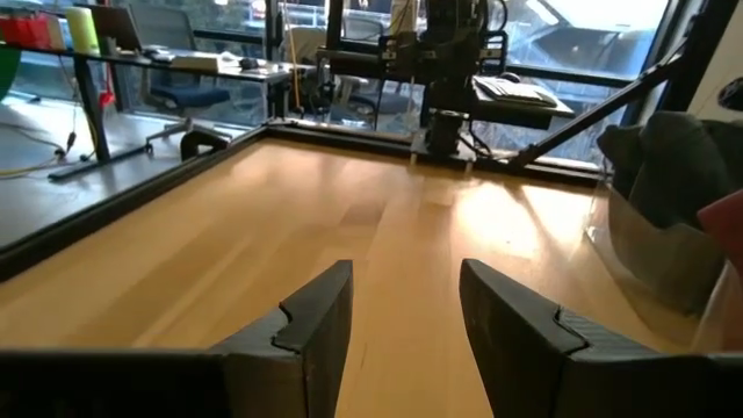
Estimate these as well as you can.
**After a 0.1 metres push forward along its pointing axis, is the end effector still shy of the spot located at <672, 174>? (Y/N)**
Y.

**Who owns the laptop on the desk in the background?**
I can't tell from the photo who owns it.

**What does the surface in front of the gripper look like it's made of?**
Light brown wood

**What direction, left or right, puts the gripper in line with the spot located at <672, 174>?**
Right.

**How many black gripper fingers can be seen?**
Two

